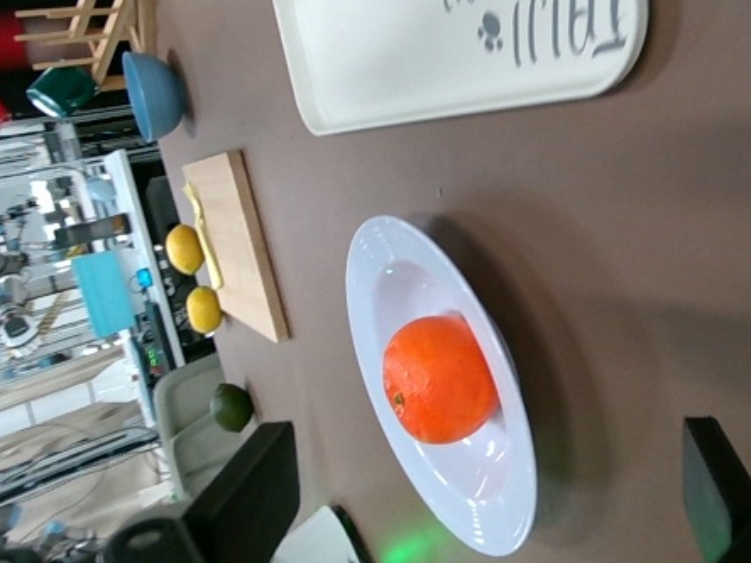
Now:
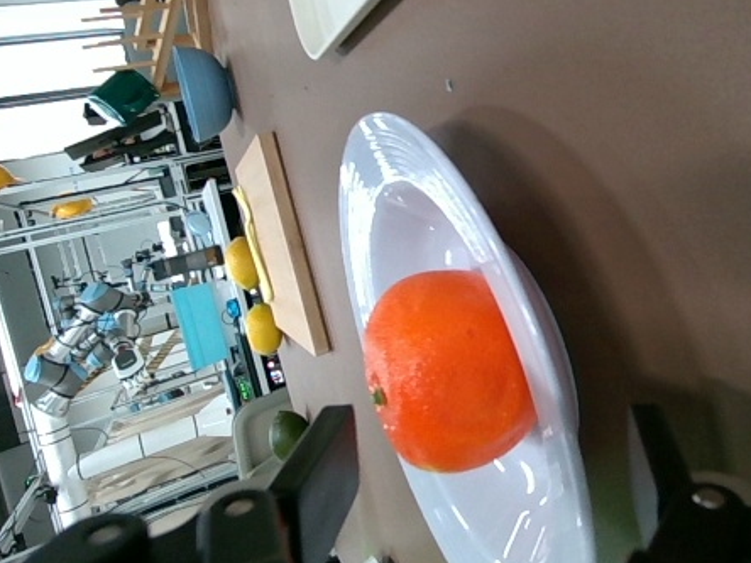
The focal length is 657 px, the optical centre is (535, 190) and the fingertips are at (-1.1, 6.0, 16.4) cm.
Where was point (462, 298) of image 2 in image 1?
[455, 338]
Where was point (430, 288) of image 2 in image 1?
[433, 332]
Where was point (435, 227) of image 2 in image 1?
[427, 285]
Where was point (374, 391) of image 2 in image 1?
[395, 396]
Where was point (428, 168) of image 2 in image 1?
[429, 257]
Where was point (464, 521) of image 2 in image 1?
[441, 476]
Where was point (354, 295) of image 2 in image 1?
[351, 317]
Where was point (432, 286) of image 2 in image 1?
[434, 330]
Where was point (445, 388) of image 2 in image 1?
[446, 395]
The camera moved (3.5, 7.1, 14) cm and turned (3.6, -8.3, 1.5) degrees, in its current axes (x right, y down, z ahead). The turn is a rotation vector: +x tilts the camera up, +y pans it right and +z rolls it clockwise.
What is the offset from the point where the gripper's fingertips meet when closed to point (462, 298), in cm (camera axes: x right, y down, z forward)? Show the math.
Match in image 1: (455, 338)
Lens distortion: small
With the camera's turn undone = (455, 338) rotated by (-3.6, 8.3, -1.5) degrees = (555, 382)
Shift in x = 555 − 462 = 93 px
Pixels from centre = 555 − 535 = 20 px
Depth = (focal length × move right − pixels from centre × move ahead) ÷ shift = (657 × 3.5 − 20 × 14) ÷ 93 = (2299.5 − 280) ÷ 93 = 2019.5 ÷ 93 = 21.7 cm
Right of the camera = (x − centre x) × depth ÷ focal length = (462 − 535) × 21.7 ÷ 657 = -2.4 cm
Down from the camera = (y − centre y) × depth ÷ focal length = (298 − 190) × 21.7 ÷ 657 = 3.6 cm
Offset = (right, down, depth) − fingertips = (-2.4, 3.6, 21.7) − (-1.1, 6.0, 16.4) = (-1.3, -2.4, 5.3) cm
Would closing now pinch that exact spot? no
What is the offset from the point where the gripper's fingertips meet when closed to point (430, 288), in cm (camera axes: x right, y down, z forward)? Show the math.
Match in image 1: (433, 332)
Lens distortion: small
With the camera's turn undone = (433, 332) rotated by (-3.6, 8.3, -1.5) degrees = (532, 375)
Shift in x = 532 − 430 = 102 px
Pixels from centre = 532 − 535 = -3 px
Depth = (focal length × move right − pixels from centre × move ahead) ÷ shift = (657 × 3.5 − (-3) × 14) ÷ 102 = (2299.5 − (-42)) ÷ 102 = 2341.5 ÷ 102 = 23.0 cm
Right of the camera = (x − centre x) × depth ÷ focal length = (430 − 535) × 23.0 ÷ 657 = -3.7 cm
Down from the camera = (y − centre y) × depth ÷ focal length = (288 − 190) × 23.0 ÷ 657 = 3.4 cm
Offset = (right, down, depth) − fingertips = (-3.7, 3.4, 23.0) − (-1.1, 6.0, 16.4) = (-2.6, -2.6, 6.6) cm
Would closing now pinch that exact spot? no
